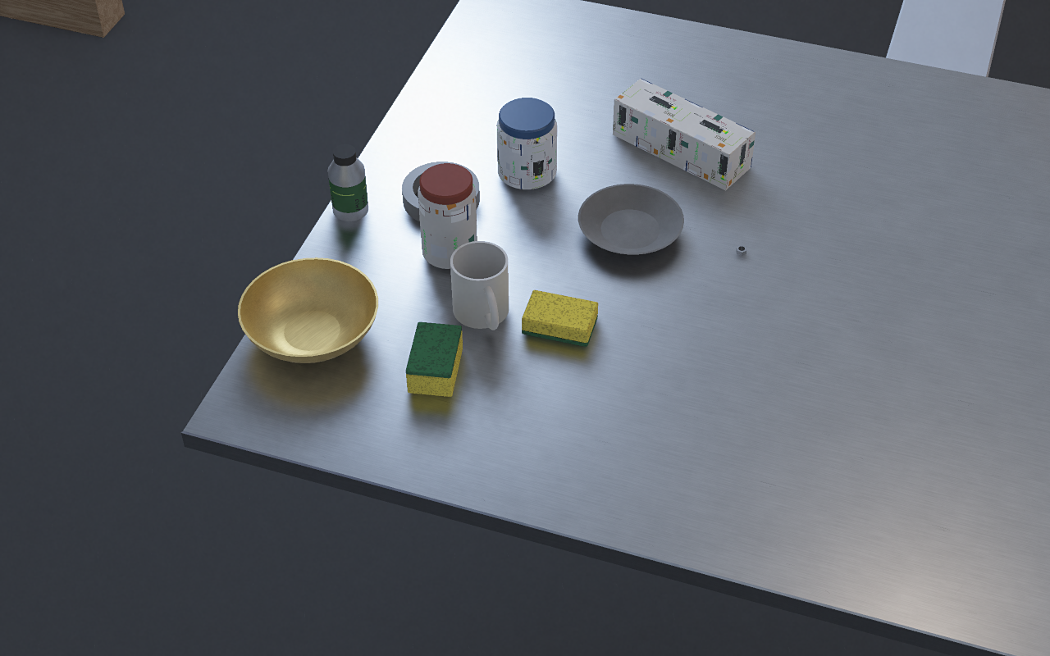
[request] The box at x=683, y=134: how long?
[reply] Approx. 0.7ft.
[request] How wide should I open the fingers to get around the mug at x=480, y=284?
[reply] Approx. 0.2ft.
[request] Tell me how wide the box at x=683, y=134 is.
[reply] Approx. 0.3ft.
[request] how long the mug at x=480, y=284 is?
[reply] Approx. 0.4ft.
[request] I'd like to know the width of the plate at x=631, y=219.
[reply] Approx. 0.5ft.
